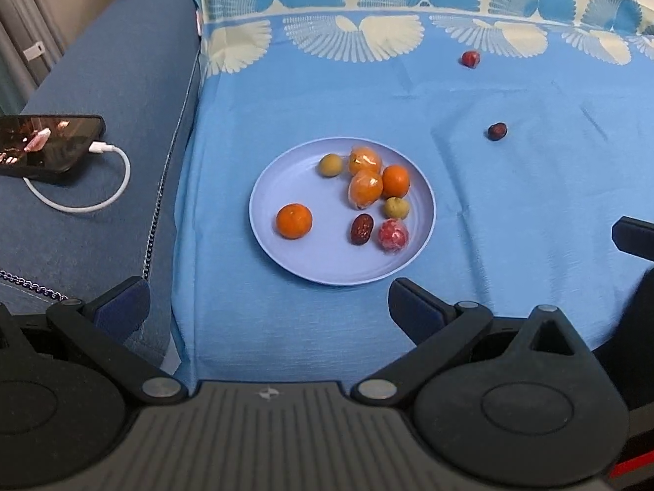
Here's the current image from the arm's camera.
Between the pale lilac plate at x=325, y=257 and the red fruit at x=393, y=235, which is wider in real life?
Answer: pale lilac plate
With respect to the dried red date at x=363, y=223, is the blue fan-patterned cloth at x=539, y=83 on the right or the left as seen in the photo?
Answer: right
The blue fan-patterned cloth at x=539, y=83 stays where it is. Does the red fruit at x=393, y=235 need to be moved left or right to reach it?
Answer: right
Direction check: does moving the blue fan-patterned cloth at x=539, y=83 to the pale lilac plate at x=325, y=257 mean going left or right in the image?
Answer: left
Up or down in the image: which way must the pale lilac plate at x=325, y=257 move to reach the blue fan-patterned cloth at x=539, y=83?
Answer: up
